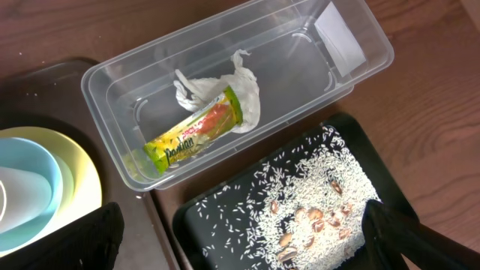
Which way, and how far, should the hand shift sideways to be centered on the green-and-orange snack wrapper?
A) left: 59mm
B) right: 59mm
A)

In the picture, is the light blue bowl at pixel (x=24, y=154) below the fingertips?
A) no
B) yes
A)

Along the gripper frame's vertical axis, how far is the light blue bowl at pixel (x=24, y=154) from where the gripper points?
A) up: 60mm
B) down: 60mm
B)

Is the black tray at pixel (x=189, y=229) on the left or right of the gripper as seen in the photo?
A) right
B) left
B)

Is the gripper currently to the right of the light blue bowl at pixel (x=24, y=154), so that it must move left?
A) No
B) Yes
B)

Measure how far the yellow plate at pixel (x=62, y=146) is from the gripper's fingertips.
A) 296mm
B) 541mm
A)

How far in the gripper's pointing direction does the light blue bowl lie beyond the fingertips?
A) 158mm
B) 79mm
A)

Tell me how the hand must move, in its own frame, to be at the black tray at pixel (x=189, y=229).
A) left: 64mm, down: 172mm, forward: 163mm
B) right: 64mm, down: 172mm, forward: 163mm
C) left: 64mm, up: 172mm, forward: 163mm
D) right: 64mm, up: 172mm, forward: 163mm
A)

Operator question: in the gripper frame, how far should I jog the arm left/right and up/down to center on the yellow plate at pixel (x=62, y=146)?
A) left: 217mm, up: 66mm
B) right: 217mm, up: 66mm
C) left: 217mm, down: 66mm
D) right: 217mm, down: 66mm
C)

